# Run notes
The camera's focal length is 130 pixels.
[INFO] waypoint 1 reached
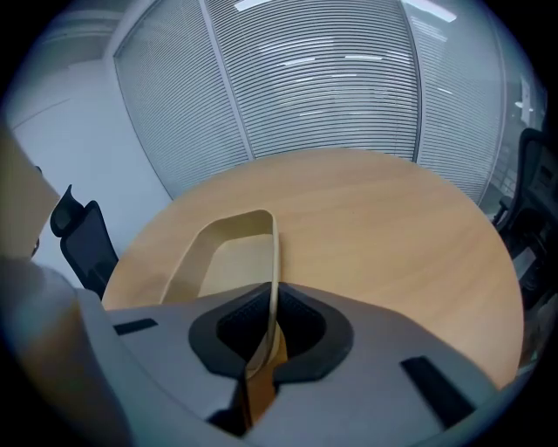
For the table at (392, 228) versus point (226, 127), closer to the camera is the table at (392, 228).
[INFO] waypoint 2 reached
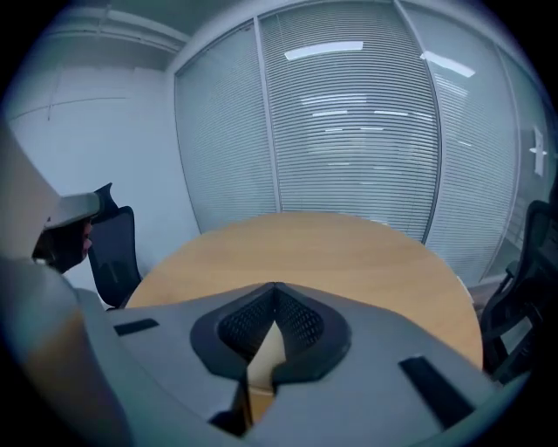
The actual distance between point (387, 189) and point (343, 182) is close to 27.8 cm.
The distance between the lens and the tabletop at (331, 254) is 39.5 cm.
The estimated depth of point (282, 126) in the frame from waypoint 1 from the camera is 66.3 cm.
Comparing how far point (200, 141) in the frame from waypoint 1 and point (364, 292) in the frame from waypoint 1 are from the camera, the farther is point (200, 141) in the frame from waypoint 1.
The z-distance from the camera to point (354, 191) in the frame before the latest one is 24.9 cm.
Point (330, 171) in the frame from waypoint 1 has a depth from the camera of 34.7 cm.
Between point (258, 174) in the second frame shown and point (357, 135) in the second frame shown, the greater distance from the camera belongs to point (258, 174) in the second frame shown.
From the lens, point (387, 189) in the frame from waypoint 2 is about 65.7 cm away.
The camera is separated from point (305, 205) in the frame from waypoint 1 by 25.1 cm.
